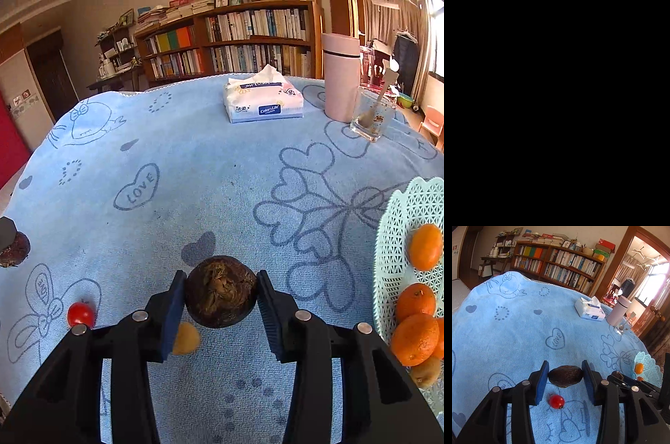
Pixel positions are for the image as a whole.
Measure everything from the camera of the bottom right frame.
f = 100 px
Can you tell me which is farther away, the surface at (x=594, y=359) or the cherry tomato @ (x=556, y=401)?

surface at (x=594, y=359)

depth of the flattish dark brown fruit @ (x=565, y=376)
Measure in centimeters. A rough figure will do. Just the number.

11

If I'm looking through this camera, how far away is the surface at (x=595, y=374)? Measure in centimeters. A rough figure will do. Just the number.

9

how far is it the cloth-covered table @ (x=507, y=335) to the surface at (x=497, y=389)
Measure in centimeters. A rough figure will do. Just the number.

20

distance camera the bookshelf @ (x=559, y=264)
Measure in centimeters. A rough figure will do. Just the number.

123

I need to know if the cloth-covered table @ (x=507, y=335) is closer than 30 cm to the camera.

yes

